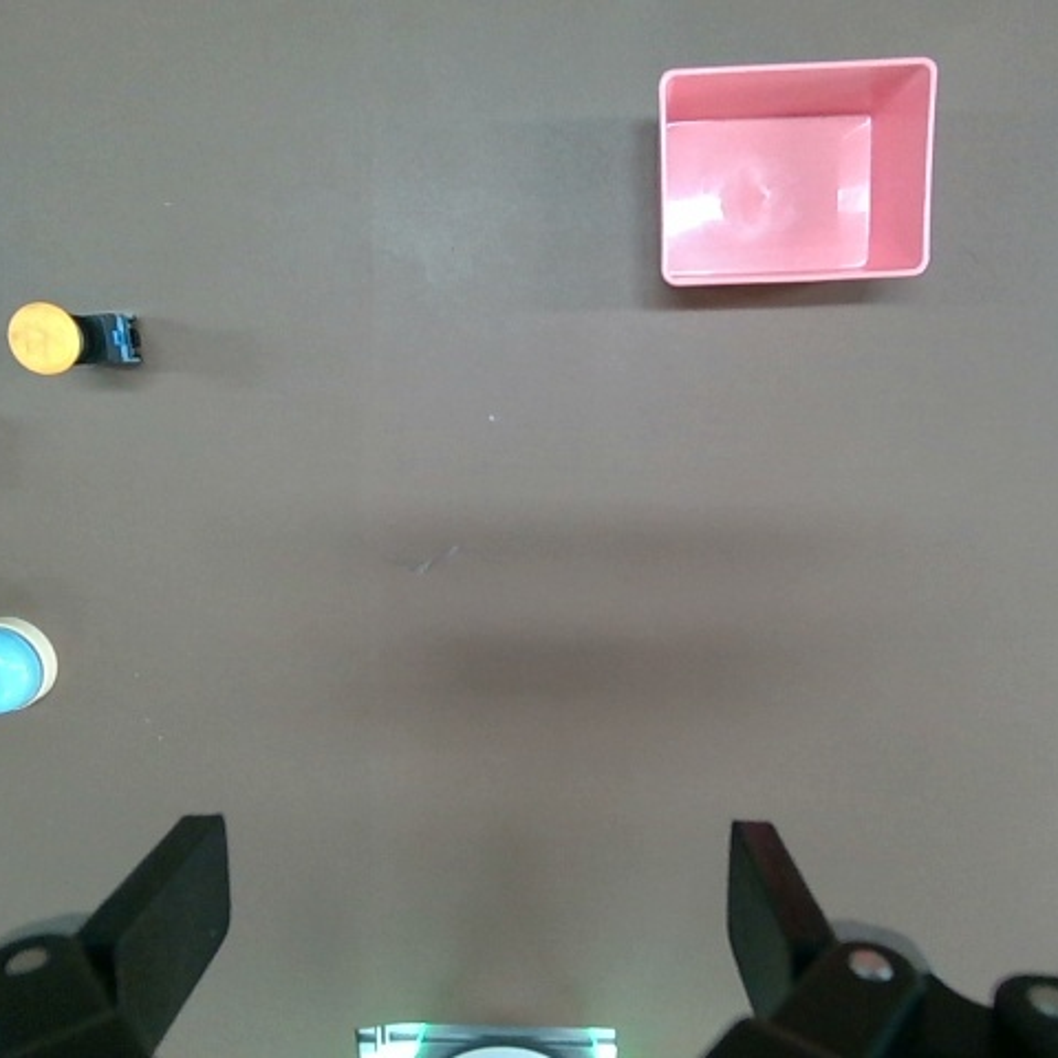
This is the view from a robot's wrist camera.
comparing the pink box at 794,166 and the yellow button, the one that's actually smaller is the yellow button.
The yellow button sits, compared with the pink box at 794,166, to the left in the photo.
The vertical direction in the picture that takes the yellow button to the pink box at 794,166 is up.
